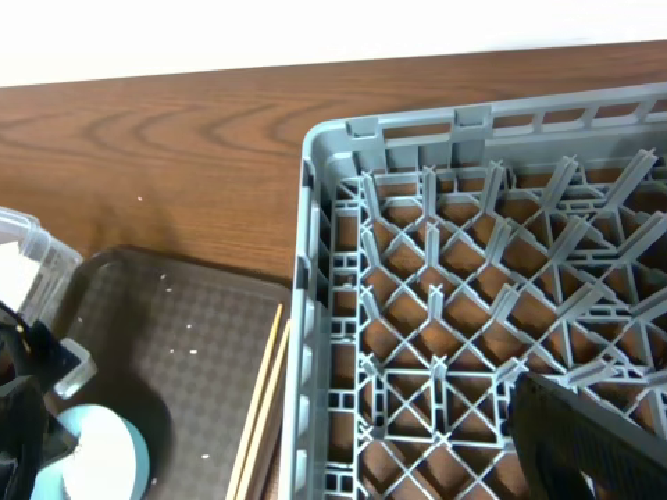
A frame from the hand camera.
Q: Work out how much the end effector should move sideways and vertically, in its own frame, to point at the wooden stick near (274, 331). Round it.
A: left: 1 centimetre and down: 20 centimetres
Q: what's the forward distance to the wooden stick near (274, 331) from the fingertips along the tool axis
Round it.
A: 31 centimetres
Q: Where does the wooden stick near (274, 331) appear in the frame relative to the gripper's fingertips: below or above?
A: above
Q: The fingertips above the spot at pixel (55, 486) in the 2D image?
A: yes
